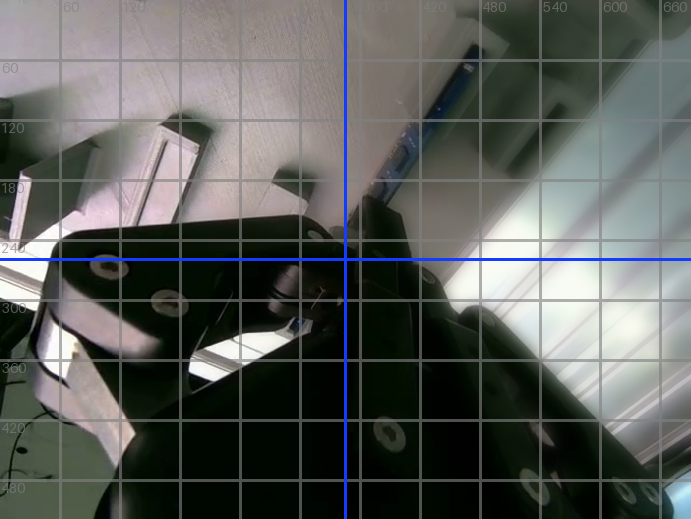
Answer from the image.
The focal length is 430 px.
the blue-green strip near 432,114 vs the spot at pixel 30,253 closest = the blue-green strip near 432,114
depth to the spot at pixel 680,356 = 23.5cm
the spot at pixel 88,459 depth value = 146.9cm
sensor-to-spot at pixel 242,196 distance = 18.6cm
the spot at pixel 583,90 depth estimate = 16.4cm
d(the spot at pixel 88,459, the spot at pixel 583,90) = 180.7cm
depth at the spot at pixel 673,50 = 15.8cm
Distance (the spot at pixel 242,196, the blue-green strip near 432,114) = 8.8cm
